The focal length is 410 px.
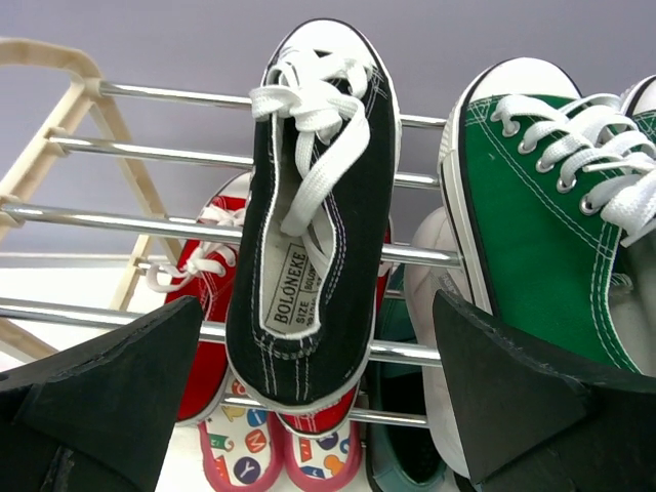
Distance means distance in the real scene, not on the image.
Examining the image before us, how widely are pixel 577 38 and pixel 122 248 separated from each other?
603mm

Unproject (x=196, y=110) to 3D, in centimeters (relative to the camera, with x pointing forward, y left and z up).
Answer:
(37.9, 12.6, 13.1)

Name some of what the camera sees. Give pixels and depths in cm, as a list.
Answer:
- red sneakers (208, 364): 29.6 cm
- shoe shelf (154, 96): 28.7 cm
- green sneakers (523, 224): 18.6 cm
- flip-flops (241, 456): 41.7 cm

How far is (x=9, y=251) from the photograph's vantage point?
0.601 metres

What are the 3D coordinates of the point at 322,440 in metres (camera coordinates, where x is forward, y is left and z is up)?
(0.428, 0.008, -0.203)

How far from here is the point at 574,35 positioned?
32.9 centimetres

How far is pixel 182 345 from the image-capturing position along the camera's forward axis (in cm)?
13.0

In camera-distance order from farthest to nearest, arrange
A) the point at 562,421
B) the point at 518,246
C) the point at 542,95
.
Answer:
the point at 542,95 → the point at 518,246 → the point at 562,421

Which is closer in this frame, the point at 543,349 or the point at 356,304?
the point at 543,349

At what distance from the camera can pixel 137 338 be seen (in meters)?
0.100

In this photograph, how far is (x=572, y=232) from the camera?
0.549ft

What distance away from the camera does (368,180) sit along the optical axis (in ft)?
0.621

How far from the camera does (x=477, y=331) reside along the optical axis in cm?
10.5

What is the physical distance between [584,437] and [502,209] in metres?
0.151

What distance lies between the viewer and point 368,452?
43.2 cm

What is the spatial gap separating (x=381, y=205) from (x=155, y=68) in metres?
0.277

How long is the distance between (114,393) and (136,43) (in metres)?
0.338

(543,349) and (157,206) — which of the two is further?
(157,206)
